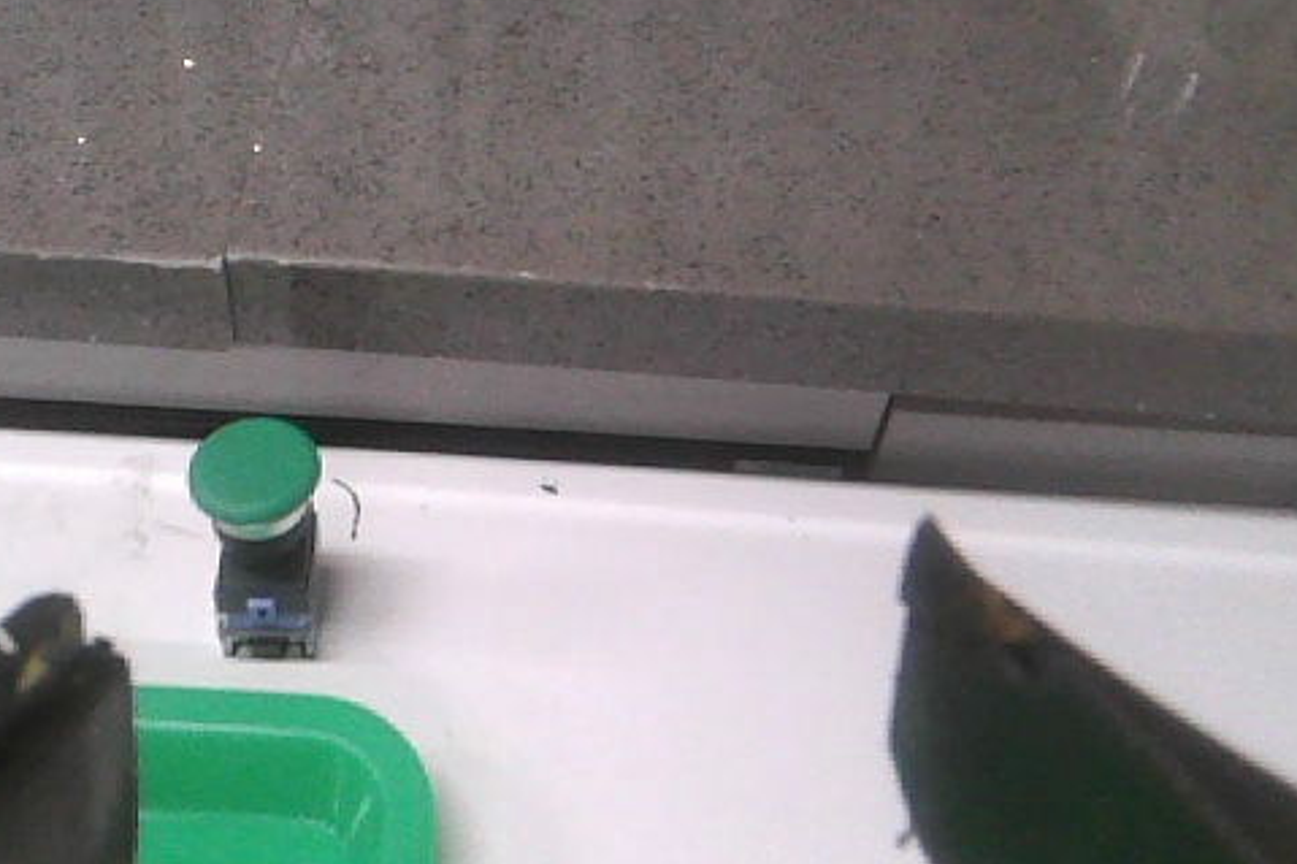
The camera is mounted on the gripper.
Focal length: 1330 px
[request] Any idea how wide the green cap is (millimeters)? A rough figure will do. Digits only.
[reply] 36
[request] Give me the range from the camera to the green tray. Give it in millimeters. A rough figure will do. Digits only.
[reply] 383
